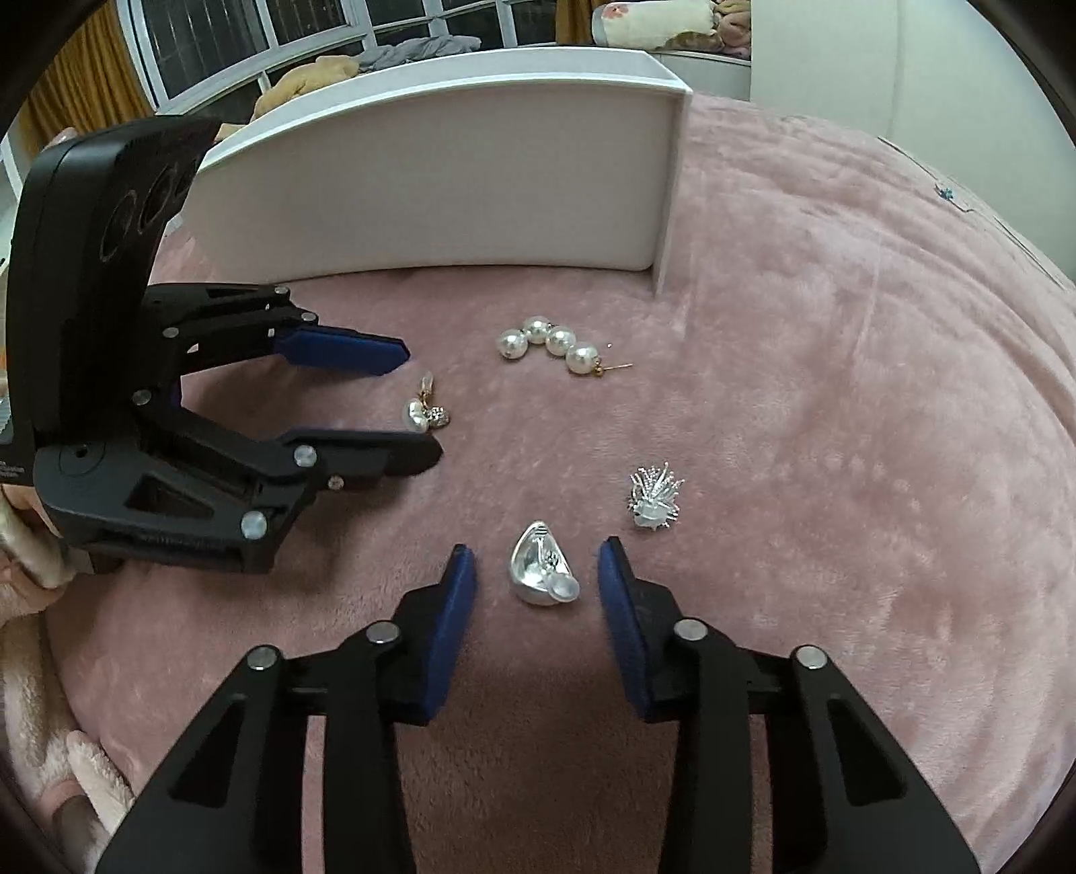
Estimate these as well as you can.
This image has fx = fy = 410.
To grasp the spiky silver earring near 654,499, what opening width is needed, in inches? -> 0.6 inches
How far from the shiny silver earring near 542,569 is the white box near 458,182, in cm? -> 15.6 centimetres
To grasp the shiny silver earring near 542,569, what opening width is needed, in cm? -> 1.7 centimetres
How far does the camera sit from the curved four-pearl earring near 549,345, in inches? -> 6.1 inches
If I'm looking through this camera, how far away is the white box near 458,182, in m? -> 0.149 metres
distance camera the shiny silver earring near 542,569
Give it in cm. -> 11.2 centimetres
